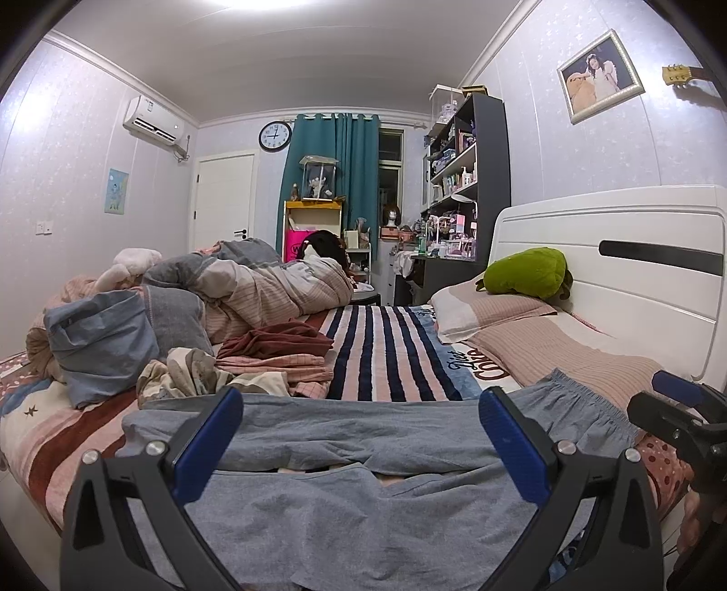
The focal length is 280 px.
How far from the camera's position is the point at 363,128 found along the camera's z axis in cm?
278.9

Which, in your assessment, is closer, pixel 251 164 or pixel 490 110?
pixel 490 110

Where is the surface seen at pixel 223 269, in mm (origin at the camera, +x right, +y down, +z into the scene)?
(-439, -117, 807)

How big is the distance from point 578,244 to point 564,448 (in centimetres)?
113.1

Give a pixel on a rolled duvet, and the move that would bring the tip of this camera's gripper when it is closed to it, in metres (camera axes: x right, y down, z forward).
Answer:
(272,286), offset (-0.319, -0.104, 0.835)

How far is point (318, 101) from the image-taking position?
259.2 centimetres

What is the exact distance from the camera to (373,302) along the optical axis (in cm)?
221.5

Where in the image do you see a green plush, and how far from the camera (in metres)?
(527, 272), 0.911 metres

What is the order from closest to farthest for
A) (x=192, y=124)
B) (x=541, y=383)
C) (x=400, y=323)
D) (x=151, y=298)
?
(x=541, y=383), (x=151, y=298), (x=400, y=323), (x=192, y=124)

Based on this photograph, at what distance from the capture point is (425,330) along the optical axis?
1092mm

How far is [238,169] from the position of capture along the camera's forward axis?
2.942 meters

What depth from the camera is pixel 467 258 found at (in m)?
1.667

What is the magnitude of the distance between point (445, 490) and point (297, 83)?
329.0cm

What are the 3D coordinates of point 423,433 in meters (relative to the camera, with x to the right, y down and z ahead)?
(0.104, 0.214, 0.427)

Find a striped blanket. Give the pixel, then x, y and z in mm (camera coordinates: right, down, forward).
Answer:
[386,350], at (79, 142, 885)

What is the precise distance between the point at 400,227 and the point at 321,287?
2.137m

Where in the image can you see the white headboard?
[636,282]

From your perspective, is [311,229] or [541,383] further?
[311,229]

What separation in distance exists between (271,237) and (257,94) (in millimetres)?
1778

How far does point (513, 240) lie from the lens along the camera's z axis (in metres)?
1.351

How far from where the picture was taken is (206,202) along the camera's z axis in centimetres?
301.5
